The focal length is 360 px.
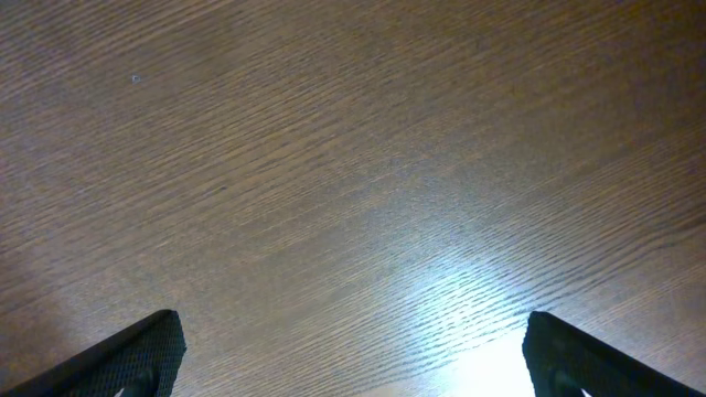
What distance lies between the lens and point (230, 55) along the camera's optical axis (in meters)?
0.202

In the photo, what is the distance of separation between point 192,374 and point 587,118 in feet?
1.035

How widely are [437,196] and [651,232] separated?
6.83 inches

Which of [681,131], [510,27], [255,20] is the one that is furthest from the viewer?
[681,131]

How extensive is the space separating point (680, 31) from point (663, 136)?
0.069 meters

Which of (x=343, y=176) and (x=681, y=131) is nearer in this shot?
(x=343, y=176)

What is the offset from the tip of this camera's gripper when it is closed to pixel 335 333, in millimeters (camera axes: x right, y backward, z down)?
(-9, -149, 58)

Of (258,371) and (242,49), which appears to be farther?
(258,371)

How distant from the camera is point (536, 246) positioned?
0.254 m

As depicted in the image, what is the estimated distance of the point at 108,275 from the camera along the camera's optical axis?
0.215 m

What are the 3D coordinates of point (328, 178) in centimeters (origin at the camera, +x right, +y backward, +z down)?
(-1.3, -22.3, -1.2)

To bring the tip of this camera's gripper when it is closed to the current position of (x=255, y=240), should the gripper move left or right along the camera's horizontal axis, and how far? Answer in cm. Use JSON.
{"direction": "left", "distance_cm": 5.9}

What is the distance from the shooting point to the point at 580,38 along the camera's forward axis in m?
0.230

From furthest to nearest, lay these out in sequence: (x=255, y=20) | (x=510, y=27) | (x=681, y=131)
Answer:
(x=681, y=131) → (x=510, y=27) → (x=255, y=20)

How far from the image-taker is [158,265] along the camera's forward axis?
21.8 centimetres

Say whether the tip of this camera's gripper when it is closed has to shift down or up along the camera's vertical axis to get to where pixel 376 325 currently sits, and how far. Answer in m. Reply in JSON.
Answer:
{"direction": "down", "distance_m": 0.054}

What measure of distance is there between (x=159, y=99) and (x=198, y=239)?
0.277ft

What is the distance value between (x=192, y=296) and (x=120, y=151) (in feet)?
0.316

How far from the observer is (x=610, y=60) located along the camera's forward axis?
0.235 m

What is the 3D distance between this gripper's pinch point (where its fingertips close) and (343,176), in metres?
0.138

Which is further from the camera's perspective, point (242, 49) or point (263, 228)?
point (263, 228)

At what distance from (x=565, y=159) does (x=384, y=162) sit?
0.128m

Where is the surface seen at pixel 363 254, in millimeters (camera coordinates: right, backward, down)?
(9, -236, 38)

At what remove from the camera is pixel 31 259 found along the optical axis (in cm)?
20.7

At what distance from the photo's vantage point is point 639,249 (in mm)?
267

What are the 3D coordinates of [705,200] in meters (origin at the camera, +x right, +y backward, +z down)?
(0.268, -0.267, 0.002)

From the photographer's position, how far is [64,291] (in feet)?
0.697
